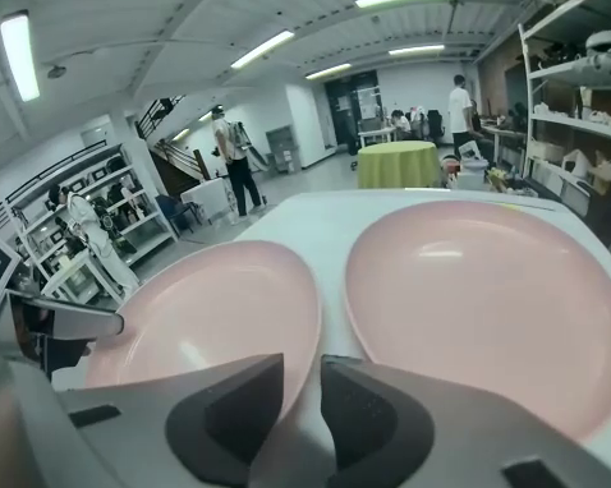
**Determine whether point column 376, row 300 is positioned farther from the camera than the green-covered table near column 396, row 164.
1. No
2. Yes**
1

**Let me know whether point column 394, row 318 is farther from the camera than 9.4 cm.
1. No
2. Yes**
2

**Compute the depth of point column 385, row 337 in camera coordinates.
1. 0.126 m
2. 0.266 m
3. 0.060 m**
1

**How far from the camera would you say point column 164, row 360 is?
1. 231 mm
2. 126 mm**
2

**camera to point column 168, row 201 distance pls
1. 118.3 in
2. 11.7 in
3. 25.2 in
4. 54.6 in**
1

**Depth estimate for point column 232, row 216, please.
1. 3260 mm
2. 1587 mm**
1

